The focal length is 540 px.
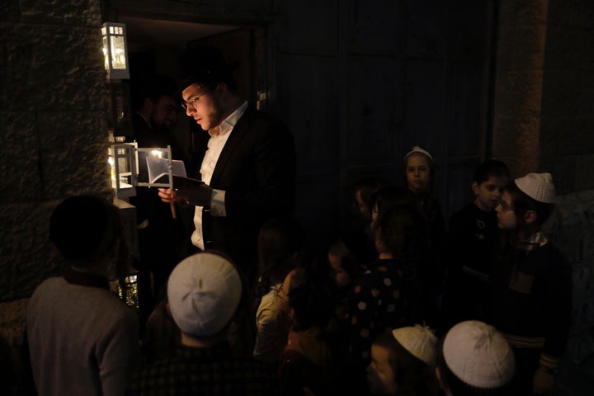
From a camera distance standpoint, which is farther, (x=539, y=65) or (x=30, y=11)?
(x=539, y=65)

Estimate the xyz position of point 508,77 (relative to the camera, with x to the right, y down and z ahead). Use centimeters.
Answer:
(177, -100, 455)

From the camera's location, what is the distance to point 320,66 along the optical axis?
3.66 m

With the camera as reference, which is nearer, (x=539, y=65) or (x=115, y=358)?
(x=115, y=358)

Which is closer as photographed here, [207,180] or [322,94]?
[207,180]

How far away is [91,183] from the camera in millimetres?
2668

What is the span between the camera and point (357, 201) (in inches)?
138

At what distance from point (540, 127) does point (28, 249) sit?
382 centimetres

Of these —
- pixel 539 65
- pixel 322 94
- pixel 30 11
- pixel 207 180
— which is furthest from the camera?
pixel 539 65

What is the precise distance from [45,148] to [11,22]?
1.85ft

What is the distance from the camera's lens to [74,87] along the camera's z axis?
2.57 metres

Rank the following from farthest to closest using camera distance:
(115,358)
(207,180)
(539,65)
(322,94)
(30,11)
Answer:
(539,65), (322,94), (207,180), (30,11), (115,358)

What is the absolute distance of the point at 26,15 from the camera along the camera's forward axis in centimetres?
243

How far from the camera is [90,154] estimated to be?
265 cm

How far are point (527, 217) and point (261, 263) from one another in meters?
1.34

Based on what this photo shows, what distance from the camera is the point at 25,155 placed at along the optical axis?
249 centimetres

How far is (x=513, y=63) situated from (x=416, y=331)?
332cm

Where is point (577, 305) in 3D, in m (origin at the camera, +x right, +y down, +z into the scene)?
(2.52, 0.97, 4.89)

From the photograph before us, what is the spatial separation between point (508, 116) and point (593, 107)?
2.92 ft

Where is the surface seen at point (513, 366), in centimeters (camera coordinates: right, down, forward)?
(69, 54, 174)

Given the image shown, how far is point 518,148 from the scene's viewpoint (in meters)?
4.55

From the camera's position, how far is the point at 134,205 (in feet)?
12.2

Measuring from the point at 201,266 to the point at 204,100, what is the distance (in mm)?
1503
